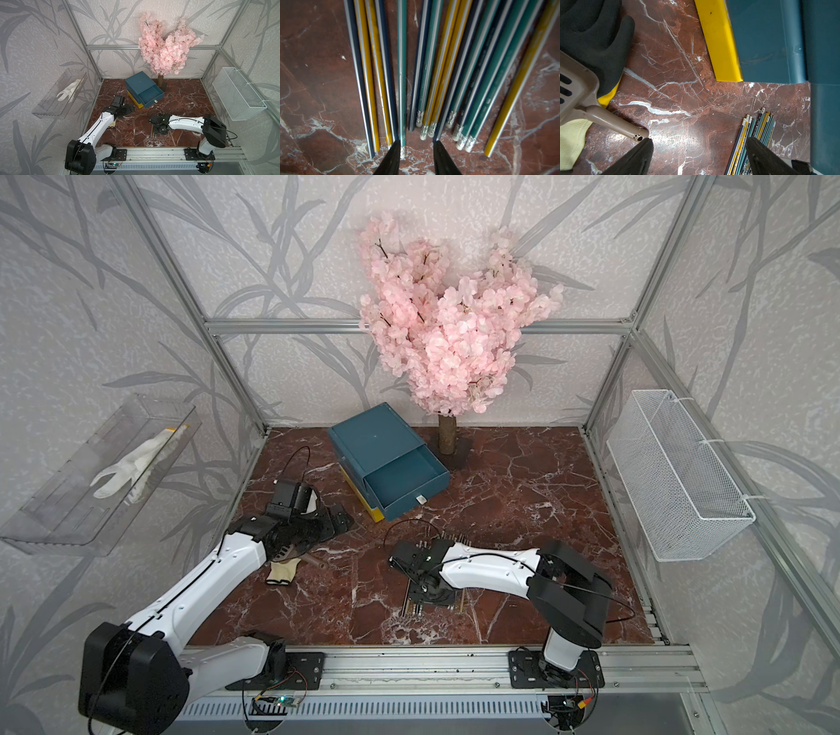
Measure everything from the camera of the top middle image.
hand lateral shift for the pencils seen at (428, 75): right by 1 centimeter
jaw alignment to the teal pencil seen at (402, 76): left by 1 centimeter / up by 6 centimeters
